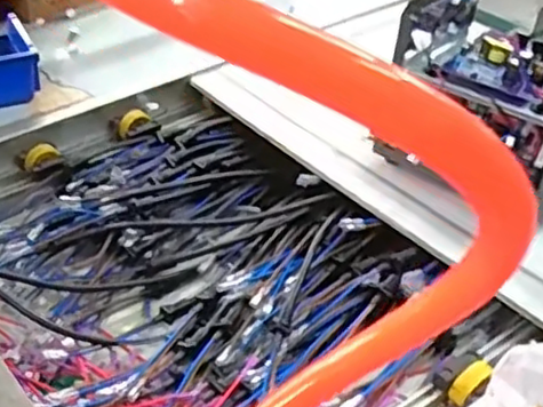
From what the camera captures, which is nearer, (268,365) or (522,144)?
(268,365)

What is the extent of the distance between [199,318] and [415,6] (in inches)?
16.15

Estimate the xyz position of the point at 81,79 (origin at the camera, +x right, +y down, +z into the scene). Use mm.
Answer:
(-276, -180, 1055)

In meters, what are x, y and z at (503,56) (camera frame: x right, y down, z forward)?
(0.240, -0.154, 0.852)

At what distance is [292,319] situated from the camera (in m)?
0.774

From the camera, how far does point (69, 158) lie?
0.954 metres

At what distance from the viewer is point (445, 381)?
722mm

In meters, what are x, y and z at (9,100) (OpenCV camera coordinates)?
(-0.358, -0.142, 0.976)

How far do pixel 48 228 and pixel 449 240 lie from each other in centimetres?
45.6

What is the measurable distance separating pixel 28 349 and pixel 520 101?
1.885 ft

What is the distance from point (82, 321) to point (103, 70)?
0.452m

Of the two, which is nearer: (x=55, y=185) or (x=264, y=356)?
(x=264, y=356)

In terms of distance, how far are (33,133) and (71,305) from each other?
0.280m

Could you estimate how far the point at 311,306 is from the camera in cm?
80.2

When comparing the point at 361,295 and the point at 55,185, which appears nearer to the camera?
the point at 361,295

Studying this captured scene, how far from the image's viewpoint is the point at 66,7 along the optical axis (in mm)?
1189

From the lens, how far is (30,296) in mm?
811

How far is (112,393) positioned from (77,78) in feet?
1.737

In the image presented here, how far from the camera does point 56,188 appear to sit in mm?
926

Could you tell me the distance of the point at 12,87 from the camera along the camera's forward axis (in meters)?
0.966

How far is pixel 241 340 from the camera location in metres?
0.772
